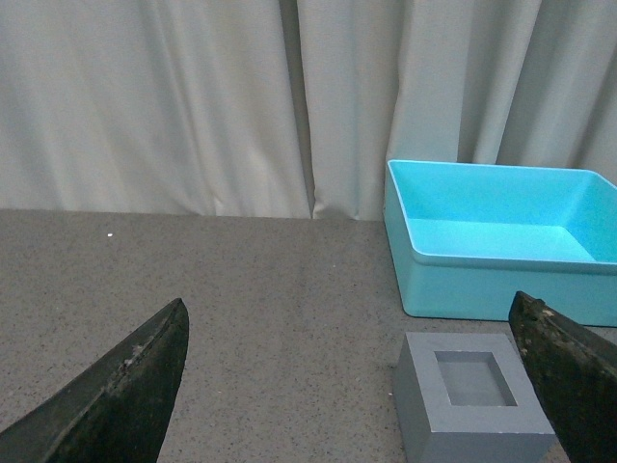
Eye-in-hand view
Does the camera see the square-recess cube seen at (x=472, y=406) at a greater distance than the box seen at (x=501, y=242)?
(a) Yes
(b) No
b
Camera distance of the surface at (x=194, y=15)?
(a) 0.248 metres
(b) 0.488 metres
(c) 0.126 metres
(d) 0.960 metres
b
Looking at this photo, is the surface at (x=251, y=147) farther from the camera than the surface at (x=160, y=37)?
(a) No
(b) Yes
b
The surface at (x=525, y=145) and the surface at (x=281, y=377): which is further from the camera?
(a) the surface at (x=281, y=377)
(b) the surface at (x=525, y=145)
b
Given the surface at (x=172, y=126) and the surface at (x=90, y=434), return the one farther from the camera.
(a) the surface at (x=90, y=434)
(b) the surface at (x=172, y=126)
b
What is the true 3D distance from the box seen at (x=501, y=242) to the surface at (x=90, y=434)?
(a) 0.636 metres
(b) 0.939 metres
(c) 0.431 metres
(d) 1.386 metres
a
